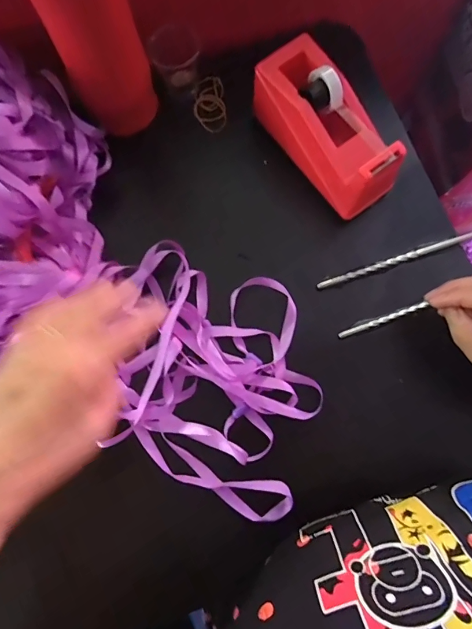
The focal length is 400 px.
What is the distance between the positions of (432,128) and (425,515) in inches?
22.08

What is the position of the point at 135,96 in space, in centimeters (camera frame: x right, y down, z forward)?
(-9.2, -19.9, 36.3)

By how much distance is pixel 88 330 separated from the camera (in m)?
0.256

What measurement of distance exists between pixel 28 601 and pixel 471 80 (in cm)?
84.1

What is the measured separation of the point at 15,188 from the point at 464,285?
1.179 feet

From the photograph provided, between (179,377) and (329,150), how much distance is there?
0.788 feet

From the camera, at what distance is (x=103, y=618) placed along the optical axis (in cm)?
52.3

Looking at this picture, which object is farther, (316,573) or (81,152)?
(81,152)

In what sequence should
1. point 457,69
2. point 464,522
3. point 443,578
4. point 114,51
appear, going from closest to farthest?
point 443,578 → point 464,522 → point 114,51 → point 457,69

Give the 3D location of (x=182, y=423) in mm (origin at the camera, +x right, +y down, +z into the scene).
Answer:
(-46, 94, 346)

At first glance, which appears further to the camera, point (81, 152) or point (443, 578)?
point (81, 152)

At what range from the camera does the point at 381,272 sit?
1.217 ft

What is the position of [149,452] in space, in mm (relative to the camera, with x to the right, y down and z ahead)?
(-74, 119, 343)

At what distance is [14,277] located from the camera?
1.085ft

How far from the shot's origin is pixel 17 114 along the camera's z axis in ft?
1.049

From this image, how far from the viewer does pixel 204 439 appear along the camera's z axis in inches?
13.28

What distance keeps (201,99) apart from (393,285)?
275 mm

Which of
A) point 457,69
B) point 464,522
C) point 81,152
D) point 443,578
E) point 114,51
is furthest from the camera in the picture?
point 457,69

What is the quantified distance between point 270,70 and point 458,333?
0.886 feet

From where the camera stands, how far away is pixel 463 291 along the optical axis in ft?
1.016

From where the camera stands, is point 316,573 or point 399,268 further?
point 399,268

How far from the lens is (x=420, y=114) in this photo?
0.621 meters

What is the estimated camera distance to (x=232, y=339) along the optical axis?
0.362 m
